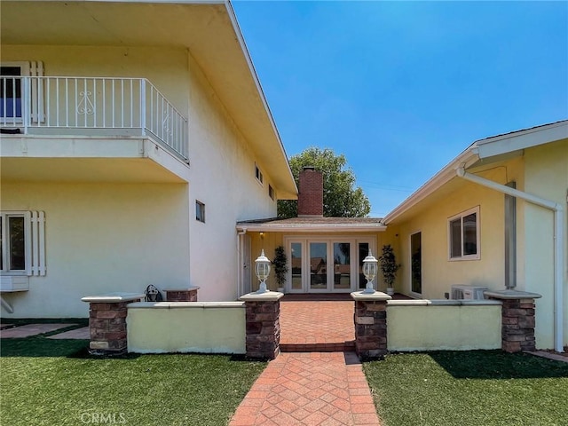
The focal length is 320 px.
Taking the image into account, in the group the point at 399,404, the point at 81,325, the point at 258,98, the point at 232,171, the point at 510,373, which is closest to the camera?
the point at 399,404

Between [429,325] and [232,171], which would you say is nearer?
[429,325]

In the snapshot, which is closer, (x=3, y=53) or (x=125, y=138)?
(x=125, y=138)

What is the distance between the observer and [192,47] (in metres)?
6.62

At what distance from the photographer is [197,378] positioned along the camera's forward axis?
3930 millimetres

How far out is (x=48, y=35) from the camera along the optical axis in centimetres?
642

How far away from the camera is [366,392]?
3.56 metres

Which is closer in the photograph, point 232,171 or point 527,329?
point 527,329

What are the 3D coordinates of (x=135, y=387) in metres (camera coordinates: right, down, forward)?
(-1.72, 2.02, 3.70)

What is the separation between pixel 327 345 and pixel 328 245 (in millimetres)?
7507

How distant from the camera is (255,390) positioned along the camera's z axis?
362cm

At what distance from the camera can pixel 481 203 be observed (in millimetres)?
6293

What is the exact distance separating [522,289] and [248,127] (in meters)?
8.77

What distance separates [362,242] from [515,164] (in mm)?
7471

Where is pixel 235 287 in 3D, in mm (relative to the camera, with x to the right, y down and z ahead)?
(-1535, 2381, 10141)

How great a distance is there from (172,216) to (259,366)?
3706mm

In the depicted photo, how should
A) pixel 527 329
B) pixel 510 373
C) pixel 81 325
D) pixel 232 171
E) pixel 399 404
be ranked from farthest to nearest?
pixel 232 171, pixel 81 325, pixel 527 329, pixel 510 373, pixel 399 404

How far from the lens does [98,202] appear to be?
22.5 ft

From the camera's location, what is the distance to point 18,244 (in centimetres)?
698

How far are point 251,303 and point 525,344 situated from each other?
4067 mm

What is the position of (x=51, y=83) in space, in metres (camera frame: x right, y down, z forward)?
(-4.94, -2.75, 6.80)

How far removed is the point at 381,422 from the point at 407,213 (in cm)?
768

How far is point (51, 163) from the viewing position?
570 cm
